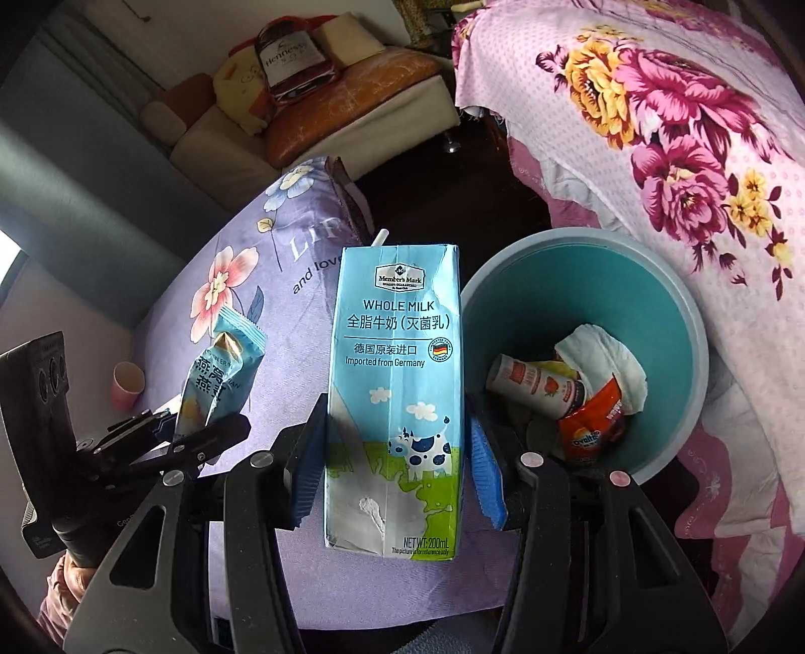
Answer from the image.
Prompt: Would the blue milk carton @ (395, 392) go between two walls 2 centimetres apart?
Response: No

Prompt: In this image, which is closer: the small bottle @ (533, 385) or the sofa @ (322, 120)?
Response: The small bottle

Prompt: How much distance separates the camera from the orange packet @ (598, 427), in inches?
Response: Around 9.8 inches

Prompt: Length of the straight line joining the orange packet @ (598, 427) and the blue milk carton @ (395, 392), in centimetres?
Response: Around 26.2 centimetres

